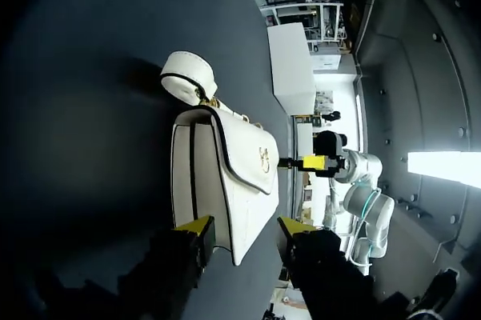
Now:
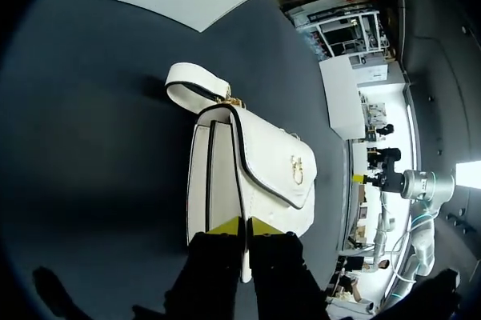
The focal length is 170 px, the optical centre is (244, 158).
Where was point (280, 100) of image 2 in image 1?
[202, 32]
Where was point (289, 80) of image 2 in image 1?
[222, 20]
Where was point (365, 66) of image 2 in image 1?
[316, 54]
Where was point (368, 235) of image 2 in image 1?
[315, 217]
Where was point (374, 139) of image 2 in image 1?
[318, 124]
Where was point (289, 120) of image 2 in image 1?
[213, 59]
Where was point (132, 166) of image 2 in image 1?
moved
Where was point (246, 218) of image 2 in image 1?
moved
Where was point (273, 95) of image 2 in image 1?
[191, 22]
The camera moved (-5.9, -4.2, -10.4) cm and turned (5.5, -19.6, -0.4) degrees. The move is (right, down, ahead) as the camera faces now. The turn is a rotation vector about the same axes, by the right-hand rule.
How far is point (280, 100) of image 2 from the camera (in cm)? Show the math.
Same point in image 1: (202, 32)
Lens distortion: too large to triangulate
Depth by eye ≈ 30.6 cm
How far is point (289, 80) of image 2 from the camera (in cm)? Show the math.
Same point in image 1: (222, 20)
Lens distortion: too large to triangulate
Depth by eye ≈ 34.8 cm
